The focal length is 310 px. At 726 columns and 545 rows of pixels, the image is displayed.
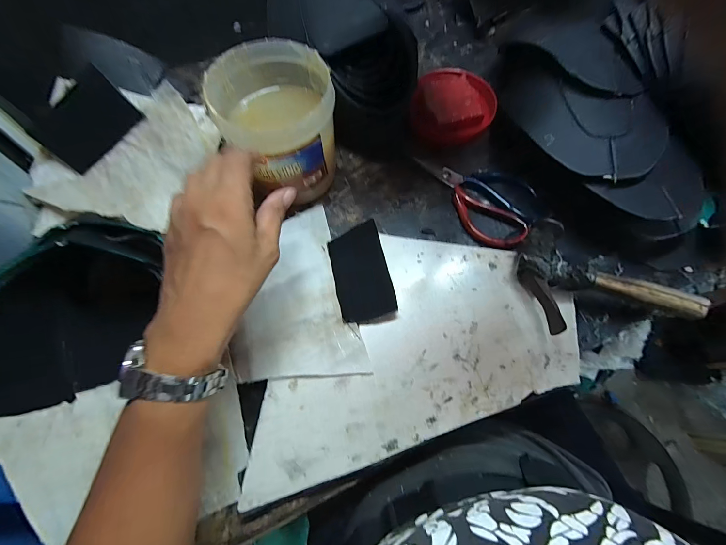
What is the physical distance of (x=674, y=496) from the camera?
90.2 centimetres

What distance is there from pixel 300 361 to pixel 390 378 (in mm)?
90

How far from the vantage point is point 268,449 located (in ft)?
0.920

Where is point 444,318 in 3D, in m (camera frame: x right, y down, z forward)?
(0.085, 0.048, 0.323)

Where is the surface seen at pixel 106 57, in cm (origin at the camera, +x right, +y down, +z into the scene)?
(-29.7, -24.9, 36.1)

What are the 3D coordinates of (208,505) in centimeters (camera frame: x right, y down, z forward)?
(-13.9, 20.9, 28.0)

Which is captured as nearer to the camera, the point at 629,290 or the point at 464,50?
the point at 629,290

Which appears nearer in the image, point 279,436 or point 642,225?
point 279,436

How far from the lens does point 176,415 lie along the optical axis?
185mm

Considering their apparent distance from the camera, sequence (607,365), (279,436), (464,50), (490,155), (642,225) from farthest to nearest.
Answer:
1. (607,365)
2. (464,50)
3. (490,155)
4. (642,225)
5. (279,436)

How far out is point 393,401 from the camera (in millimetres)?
294

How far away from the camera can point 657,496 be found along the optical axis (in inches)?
35.52

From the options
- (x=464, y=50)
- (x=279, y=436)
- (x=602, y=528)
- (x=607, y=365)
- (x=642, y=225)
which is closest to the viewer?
(x=602, y=528)

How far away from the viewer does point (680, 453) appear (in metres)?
0.946

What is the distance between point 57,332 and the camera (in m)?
0.303

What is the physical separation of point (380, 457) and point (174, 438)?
17.1 cm

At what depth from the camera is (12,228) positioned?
0.357 meters

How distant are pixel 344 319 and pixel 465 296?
5.11 inches

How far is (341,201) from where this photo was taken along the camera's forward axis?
400mm

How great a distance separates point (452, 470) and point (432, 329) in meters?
0.136

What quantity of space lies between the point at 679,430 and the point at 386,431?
1.303m

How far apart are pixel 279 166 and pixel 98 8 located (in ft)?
1.336

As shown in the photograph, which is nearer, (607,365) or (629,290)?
(629,290)
